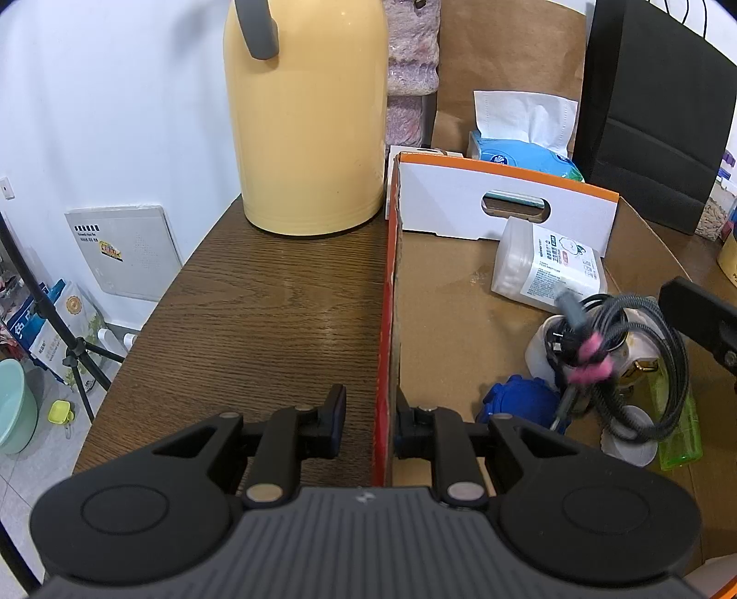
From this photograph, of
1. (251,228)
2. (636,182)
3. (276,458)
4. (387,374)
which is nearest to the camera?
(276,458)

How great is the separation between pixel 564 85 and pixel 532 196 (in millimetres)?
242

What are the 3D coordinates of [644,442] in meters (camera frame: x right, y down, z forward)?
(0.163, 0.080, 0.141)

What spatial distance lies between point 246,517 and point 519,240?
0.778ft

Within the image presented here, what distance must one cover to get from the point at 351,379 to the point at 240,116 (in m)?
0.214

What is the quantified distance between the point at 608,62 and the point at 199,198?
0.777m

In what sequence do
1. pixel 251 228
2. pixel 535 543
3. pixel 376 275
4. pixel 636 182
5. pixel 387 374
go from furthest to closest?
pixel 636 182 → pixel 251 228 → pixel 376 275 → pixel 387 374 → pixel 535 543

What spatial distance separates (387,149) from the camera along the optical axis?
40.9cm

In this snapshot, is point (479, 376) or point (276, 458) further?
point (479, 376)

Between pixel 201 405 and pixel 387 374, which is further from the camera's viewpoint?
pixel 201 405

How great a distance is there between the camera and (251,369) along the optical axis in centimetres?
20.3

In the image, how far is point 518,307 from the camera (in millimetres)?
244

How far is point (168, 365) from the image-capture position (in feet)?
0.660

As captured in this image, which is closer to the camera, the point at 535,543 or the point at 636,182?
the point at 535,543

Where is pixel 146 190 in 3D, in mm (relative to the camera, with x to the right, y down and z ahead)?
(-512, -268, 639)

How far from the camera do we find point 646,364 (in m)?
0.164

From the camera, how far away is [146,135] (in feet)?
1.774

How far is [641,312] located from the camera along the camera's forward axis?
0.173 meters

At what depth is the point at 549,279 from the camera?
21.3cm

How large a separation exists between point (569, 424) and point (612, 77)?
426mm

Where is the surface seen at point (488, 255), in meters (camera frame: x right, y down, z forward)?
(0.106, -0.045, 0.287)

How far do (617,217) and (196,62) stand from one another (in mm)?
669

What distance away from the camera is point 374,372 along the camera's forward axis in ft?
0.674
